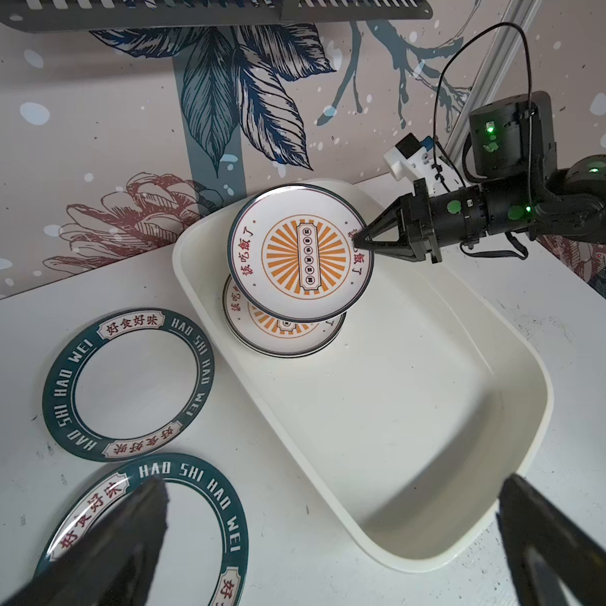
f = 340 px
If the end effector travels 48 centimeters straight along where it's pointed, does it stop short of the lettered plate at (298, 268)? no
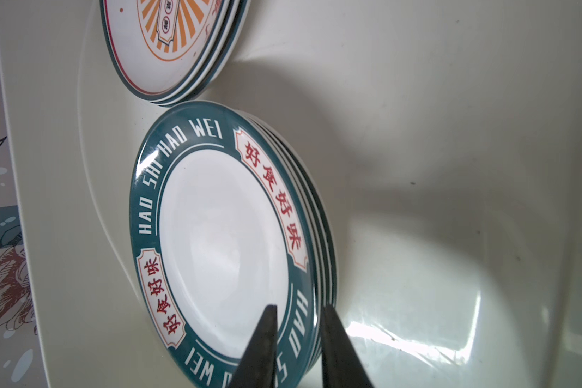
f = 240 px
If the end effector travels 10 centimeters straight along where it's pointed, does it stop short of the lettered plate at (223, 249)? no
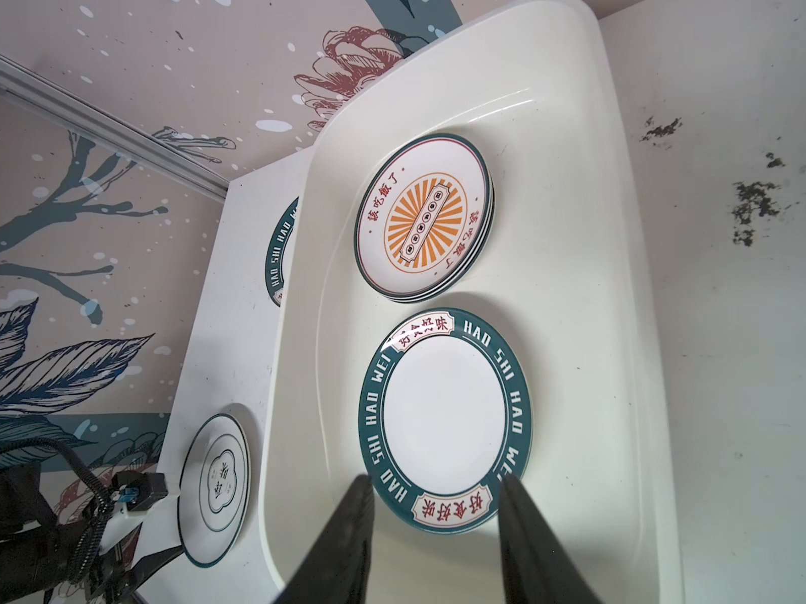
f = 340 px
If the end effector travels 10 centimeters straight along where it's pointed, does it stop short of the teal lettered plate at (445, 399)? yes
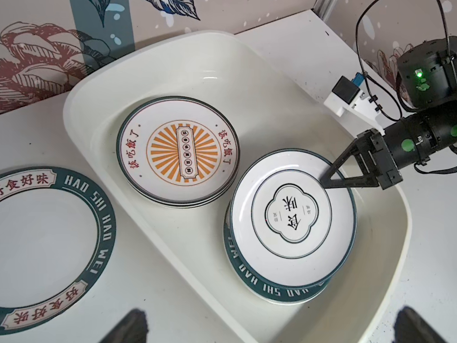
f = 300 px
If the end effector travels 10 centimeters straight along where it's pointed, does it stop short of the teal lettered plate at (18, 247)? yes
